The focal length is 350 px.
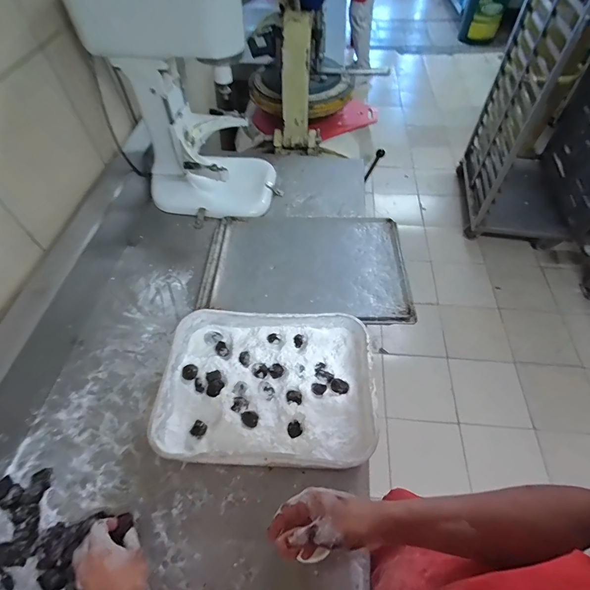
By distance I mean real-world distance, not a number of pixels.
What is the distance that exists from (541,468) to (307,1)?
1832 millimetres

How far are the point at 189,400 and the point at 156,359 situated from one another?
13.9 centimetres

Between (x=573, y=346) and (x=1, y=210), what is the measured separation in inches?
82.38

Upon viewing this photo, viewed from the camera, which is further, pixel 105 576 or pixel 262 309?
pixel 262 309

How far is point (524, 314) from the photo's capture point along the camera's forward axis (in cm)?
169.8

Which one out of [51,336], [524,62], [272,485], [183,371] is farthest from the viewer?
[524,62]

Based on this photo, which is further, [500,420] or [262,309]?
[500,420]

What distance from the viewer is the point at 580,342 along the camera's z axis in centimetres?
160.3

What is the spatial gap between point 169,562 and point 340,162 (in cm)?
113.0

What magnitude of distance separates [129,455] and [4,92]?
715 mm

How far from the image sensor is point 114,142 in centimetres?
87.1

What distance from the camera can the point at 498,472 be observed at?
1317 millimetres

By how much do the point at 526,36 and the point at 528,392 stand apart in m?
1.79

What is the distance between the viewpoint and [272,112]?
1242mm

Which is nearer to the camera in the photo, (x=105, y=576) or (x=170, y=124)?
(x=105, y=576)

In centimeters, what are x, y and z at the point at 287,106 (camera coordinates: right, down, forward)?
(-2.5, -62.5, 114.7)

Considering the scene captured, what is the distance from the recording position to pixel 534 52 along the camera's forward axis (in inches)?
62.40

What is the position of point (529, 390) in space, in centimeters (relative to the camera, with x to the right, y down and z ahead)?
(102.2, 41.8, 150.6)

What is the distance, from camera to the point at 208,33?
2.205 feet

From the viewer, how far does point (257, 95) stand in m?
1.27

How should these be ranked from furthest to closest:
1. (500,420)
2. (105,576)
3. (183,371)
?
1. (500,420)
2. (183,371)
3. (105,576)

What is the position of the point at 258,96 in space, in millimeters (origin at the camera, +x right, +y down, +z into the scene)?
(-133, -728, 1266)

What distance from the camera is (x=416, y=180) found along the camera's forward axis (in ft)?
7.98
